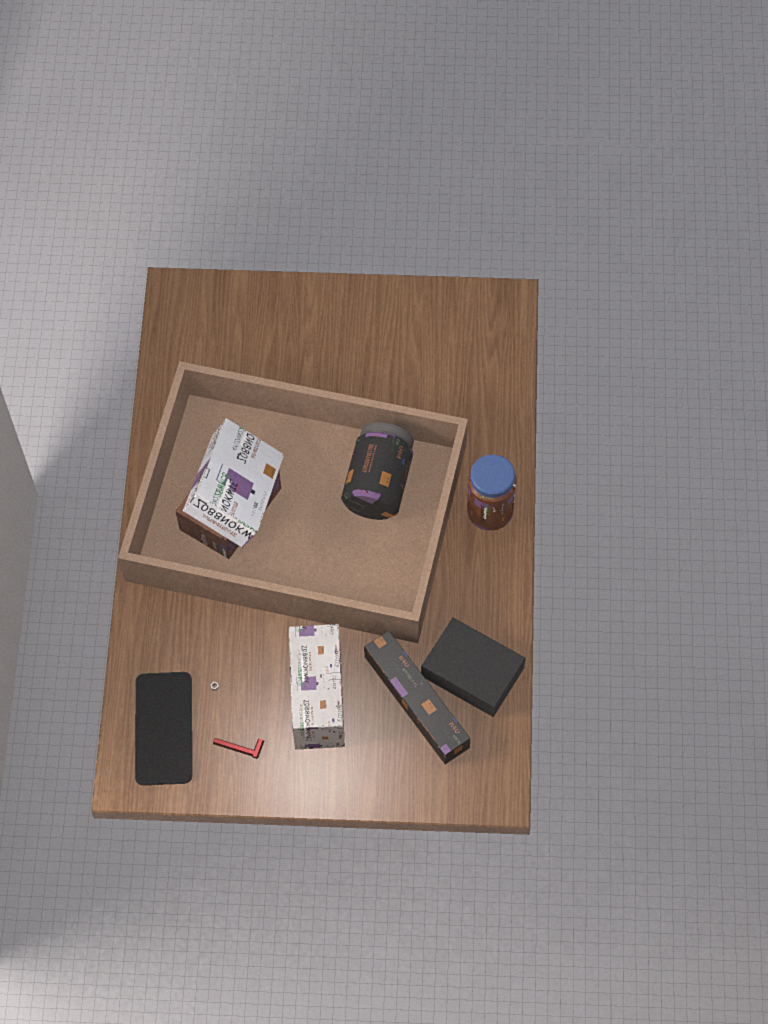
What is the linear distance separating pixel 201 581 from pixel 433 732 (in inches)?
14.28

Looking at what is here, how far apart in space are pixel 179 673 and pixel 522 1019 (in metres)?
0.96

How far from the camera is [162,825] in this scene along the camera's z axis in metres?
3.58

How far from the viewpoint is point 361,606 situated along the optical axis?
2.81m

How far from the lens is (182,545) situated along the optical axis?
2.93m

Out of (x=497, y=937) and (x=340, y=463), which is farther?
(x=497, y=937)

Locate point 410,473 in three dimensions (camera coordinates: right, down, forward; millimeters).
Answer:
(36, -52, 2976)

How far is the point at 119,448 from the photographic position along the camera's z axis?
12.738 feet

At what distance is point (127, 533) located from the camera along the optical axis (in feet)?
9.39

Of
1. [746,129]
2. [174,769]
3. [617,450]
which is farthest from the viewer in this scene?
[746,129]

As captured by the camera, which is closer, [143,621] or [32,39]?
[143,621]

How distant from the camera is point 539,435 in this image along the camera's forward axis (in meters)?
3.88

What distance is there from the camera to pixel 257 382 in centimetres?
295.7

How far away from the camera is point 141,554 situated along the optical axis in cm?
292.9

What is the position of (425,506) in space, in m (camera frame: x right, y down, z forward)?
(0.056, -0.007, 2.955)

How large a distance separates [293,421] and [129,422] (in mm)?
951

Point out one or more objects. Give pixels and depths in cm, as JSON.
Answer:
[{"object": "jar", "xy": [378, 471], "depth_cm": 289.0}]

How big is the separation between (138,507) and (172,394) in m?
0.17
